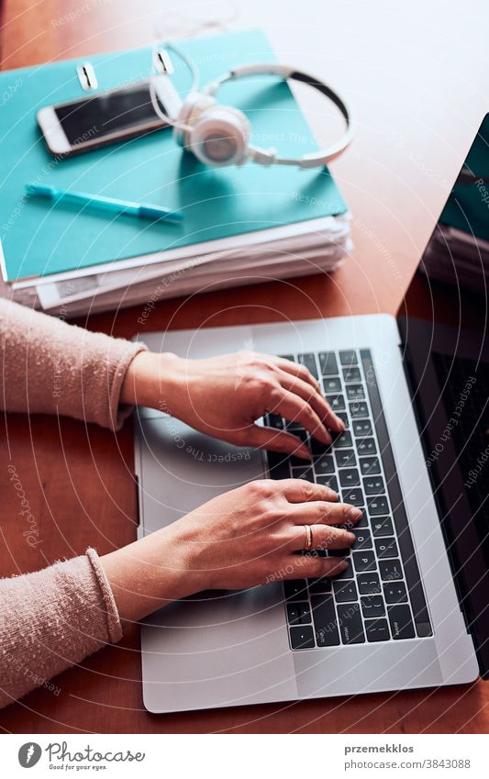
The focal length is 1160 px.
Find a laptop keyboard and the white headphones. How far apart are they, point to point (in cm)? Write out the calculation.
Laptop keyboard: pixel (378, 531), depth: about 101.0 cm
White headphones: pixel (235, 127), depth: about 110.5 cm
Difference in the image plane: about 39.4 cm
Depth difference = 110.5 - 101.0 = 9.5 cm
Straight-line distance = sqrt(difference in the image plane^2 + depth difference^2) = sqrt(39.4^2 + 9.5^2) = 40.5 cm
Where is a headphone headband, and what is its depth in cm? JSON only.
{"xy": [303, 79], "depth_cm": 122.9}
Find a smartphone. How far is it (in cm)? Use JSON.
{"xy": [106, 117], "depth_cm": 118.8}
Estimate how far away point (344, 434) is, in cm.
106.1
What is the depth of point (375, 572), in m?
0.989
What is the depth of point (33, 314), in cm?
107.4
